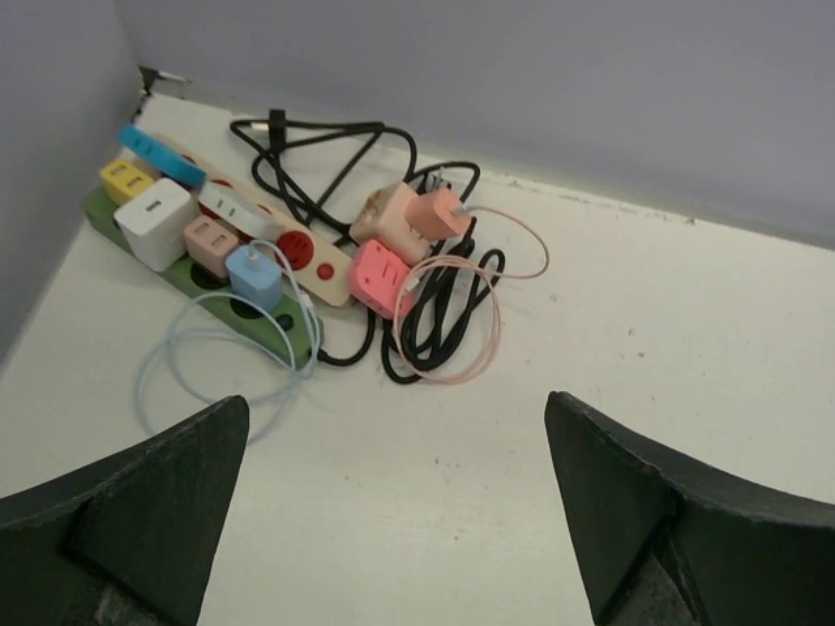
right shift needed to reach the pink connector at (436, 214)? Yes.
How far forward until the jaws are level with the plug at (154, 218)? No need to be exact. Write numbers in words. Twenty-four centimetres.
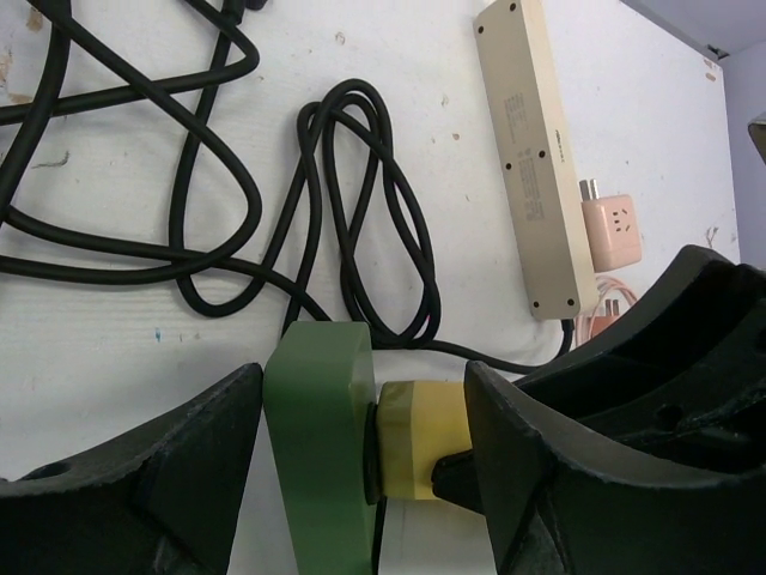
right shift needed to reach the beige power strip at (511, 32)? Yes.
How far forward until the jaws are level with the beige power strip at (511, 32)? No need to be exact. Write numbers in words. Twenty-nine centimetres.
